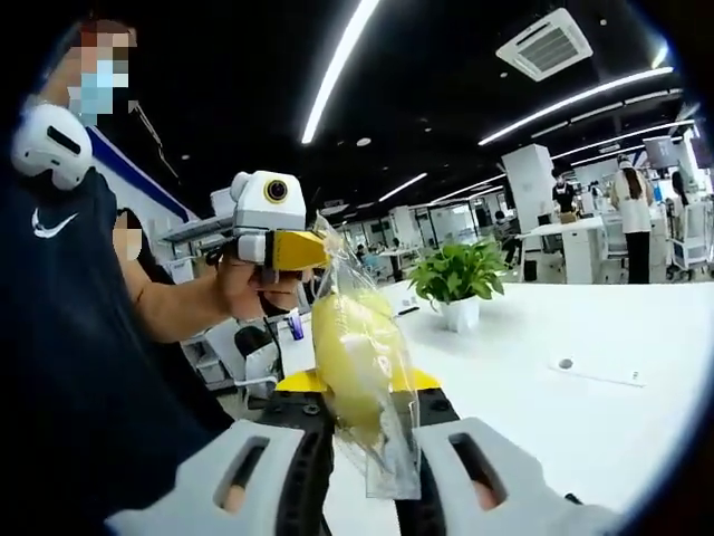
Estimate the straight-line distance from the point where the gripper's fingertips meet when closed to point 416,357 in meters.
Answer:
0.65

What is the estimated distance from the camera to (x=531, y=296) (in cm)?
81.7

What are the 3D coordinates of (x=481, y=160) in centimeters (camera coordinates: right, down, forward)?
(299.9, -252.1, 479.3)

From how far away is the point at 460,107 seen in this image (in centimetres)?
258.2

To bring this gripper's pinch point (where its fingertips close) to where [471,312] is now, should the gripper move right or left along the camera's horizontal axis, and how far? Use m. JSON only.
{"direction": "right", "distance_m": 0.388}

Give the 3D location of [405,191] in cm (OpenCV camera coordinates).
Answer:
(115.6, -177.5, 554.8)

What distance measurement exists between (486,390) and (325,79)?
2.38 m

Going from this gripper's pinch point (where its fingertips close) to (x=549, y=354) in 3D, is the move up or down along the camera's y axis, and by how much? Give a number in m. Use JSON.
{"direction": "down", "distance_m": 0.185}

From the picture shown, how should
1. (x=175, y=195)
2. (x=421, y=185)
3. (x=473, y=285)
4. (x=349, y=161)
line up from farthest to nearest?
(x=421, y=185) > (x=349, y=161) > (x=175, y=195) > (x=473, y=285)

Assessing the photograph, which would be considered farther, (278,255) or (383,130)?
(383,130)

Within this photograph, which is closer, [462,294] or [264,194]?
[264,194]

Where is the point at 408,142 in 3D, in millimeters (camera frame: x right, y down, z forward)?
(853, -2059, 3568)

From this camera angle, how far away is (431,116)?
281.1 cm

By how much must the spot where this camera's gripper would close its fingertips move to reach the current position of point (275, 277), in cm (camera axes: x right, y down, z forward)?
(-10.0, -4.0, 10.9)

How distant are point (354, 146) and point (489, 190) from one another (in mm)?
3830

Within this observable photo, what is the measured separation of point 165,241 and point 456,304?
9.288 feet

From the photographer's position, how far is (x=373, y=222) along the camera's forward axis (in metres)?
5.76

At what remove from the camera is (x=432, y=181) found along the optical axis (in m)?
5.37

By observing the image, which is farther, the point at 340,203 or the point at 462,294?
the point at 340,203

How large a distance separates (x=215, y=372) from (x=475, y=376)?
2465 mm

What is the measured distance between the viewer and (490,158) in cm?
479.6

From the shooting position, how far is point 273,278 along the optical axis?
238mm

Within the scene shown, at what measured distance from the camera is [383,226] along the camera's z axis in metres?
5.75

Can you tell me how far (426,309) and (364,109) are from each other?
2.56 metres

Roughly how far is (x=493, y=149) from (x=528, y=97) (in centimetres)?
233.5

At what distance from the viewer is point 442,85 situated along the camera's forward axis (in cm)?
207.9

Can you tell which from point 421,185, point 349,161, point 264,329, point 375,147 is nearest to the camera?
point 264,329
